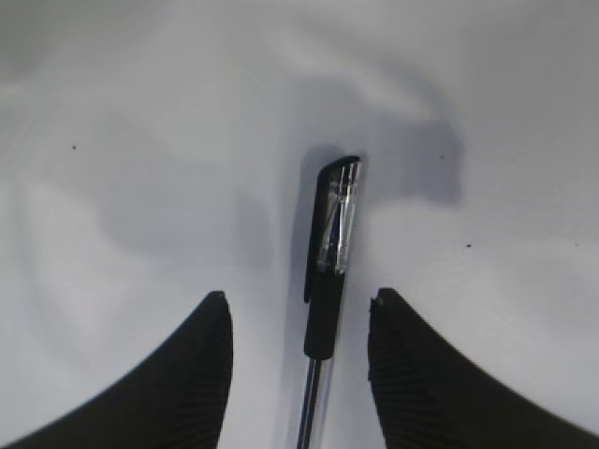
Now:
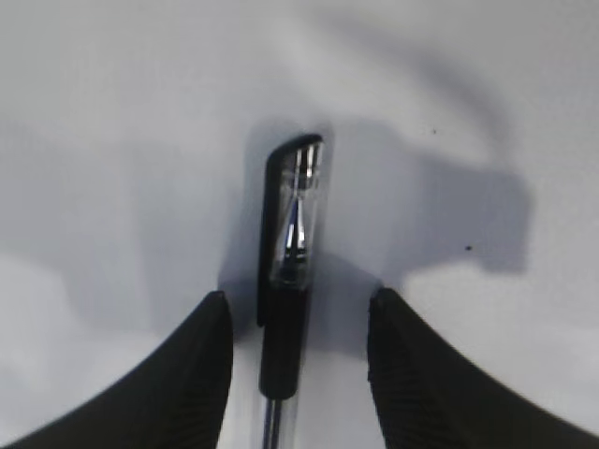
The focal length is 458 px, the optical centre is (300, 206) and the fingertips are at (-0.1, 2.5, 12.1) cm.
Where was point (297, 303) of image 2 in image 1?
[337, 284]
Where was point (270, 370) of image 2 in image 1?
[312, 337]
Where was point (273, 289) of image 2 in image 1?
[319, 271]
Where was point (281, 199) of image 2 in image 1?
[328, 203]
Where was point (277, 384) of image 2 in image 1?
[319, 345]
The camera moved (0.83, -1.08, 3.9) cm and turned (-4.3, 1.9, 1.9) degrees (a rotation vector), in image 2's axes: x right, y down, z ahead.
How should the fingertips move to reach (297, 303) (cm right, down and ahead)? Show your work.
Match in image 1: (337, 284)
Lens distortion: small
Without the rotation = (337, 284) rotated by (4.3, -1.9, -1.9) degrees = (323, 248)
Disparity in y = 248 - 303 = -55 px
Pixels from centre = 248 - 206 = 42 px
Depth = (focal length * move down - pixels from centre * move ahead) / disparity = (458 * (-1.08) - 42 * 3.9) / (-55) = (-494.64 - 163.8) / (-55) = -658.44 / (-55) = 12.0 cm
Right of the camera = (x - centre x) * depth / focal length = (297 - 300) * 12.0 / 458 = -0.1 cm
Down from the camera = (y - centre y) * depth / focal length = (303 - 206) * 12.0 / 458 = 2.5 cm
Offset = (right, down, depth) - fingertips = (-0.1, 2.5, 12.0) - (-0.1, 2.5, 12.1) = (0.0, 0.0, -0.1) cm
Is that point where the fingertips would close? yes
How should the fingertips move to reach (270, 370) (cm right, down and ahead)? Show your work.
Match in image 1: (312, 337)
Lens distortion: small
Without the rotation = (312, 337) rotated by (4.3, -1.9, -1.9) degrees = (300, 300)
Disparity in y = 300 - 370 = -70 px
Pixels from centre = 300 - 206 = 94 px
Depth = (focal length * move down - pixels from centre * move ahead) / disparity = (458 * (-1.08) - 94 * 3.9) / (-70) = (-494.64 - 366.6) / (-70) = -861.24 / (-70) = 12.3 cm
Right of the camera = (x - centre x) * depth / focal length = (270 - 300) * 12.3 / 458 = -0.8 cm
Down from the camera = (y - centre y) * depth / focal length = (370 - 206) * 12.3 / 458 = 4.4 cm
Offset = (right, down, depth) - fingertips = (-0.8, 4.4, 12.3) - (-0.1, 2.5, 12.1) = (-0.7, 1.9, 0.2) cm
Is that point where the fingertips would close? maybe
